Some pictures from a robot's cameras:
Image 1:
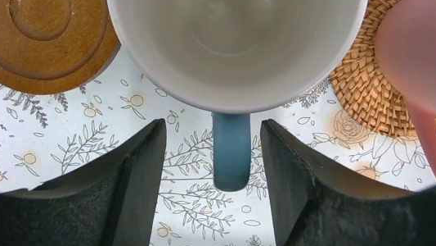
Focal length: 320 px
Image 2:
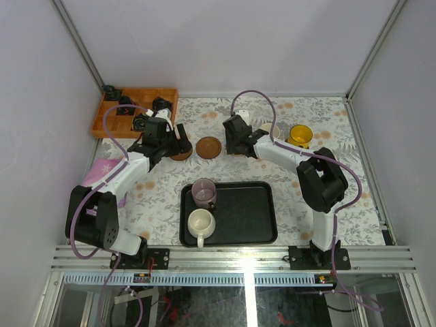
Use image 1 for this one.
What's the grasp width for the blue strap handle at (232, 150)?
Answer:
1.3 centimetres
